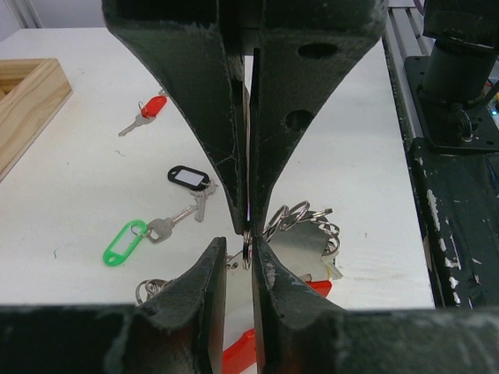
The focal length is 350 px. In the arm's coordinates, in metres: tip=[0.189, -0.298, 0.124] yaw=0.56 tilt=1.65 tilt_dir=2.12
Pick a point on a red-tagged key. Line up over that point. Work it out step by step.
Red-tagged key: pixel (150, 110)
Spot straight below the gripper: (237, 239)
Gap right in the picture ≈ -0.125 m
Gap up in the picture ≈ 0.293 m
Picture right, in the arm's axes = (cos(yaw), sin(yaw)) = (cos(0.56), sin(0.56)) = (0.847, 0.531)
Picture up, in the arm's axes = (-sin(yaw), cos(yaw)) = (-0.531, 0.847)
Move = gap right * picture right + gap up * picture up = -0.125 * (0.847, 0.531) + 0.293 * (-0.531, 0.847) = (-0.261, 0.182) m
Target = tip + move = (0.189, -0.298) + (-0.261, 0.182) = (-0.072, -0.116) m
Distance to move = sqrt((-0.261)^2 + 0.182^2) = 0.318 m
Lined up already (within 0.02 m)? 0.318 >= 0.02, so no
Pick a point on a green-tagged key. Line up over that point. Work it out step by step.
Green-tagged key: pixel (133, 231)
Spot straight below the gripper: (237, 239)
Gap right in the picture ≈ -0.106 m
Gap up in the picture ≈ 0.097 m
Picture right, in the arm's axes = (cos(yaw), sin(yaw)) = (cos(0.56), sin(0.56)) = (0.847, 0.531)
Picture up, in the arm's axes = (-sin(yaw), cos(yaw)) = (-0.531, 0.847)
Move = gap right * picture right + gap up * picture up = -0.106 * (0.847, 0.531) + 0.097 * (-0.531, 0.847) = (-0.141, 0.026) m
Target = tip + move = (0.189, -0.298) + (-0.141, 0.026) = (0.048, -0.272) m
Distance to move = sqrt((-0.141)^2 + 0.026^2) = 0.143 m
Lined up already (within 0.02 m)? 0.143 >= 0.02, so no
